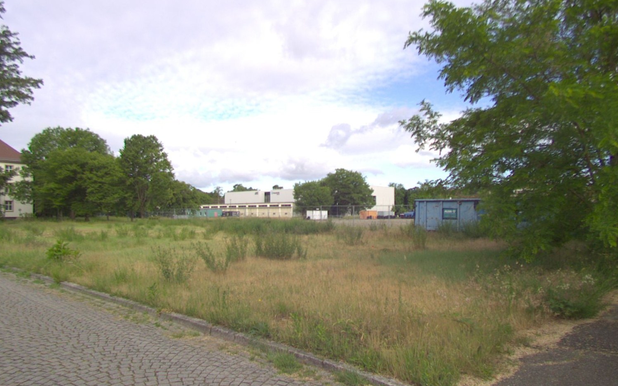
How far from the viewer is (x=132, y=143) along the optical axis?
170 ft

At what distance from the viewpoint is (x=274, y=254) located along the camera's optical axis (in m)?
12.1

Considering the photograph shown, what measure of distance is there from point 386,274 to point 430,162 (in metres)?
2.51

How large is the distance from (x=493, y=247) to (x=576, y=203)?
3.85 metres

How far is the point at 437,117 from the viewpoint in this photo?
1015 centimetres

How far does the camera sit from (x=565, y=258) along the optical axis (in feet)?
30.1

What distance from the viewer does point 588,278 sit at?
654 centimetres

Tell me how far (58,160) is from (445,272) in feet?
214

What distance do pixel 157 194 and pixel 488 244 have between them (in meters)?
45.4

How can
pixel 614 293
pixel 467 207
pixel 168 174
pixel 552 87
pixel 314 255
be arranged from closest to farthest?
pixel 552 87 → pixel 614 293 → pixel 314 255 → pixel 467 207 → pixel 168 174

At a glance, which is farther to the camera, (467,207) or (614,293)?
(467,207)

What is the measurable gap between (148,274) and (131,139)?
47.6 meters

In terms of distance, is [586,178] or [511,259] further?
[511,259]

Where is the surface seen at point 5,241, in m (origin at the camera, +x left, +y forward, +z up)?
(13.76, 18.24, -2.14)

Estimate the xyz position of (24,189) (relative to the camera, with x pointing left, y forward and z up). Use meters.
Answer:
(54.60, 77.58, 0.69)

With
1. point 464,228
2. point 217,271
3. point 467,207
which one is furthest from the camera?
point 467,207

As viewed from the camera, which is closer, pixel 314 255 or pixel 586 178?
pixel 586 178

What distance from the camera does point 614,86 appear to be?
620 cm

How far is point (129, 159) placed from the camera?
165 feet

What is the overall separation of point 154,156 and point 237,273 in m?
47.5

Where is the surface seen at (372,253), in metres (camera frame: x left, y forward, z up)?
(-1.98, 12.82, -1.86)

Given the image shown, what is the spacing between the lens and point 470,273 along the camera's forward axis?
8.19 metres

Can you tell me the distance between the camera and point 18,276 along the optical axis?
1033 cm
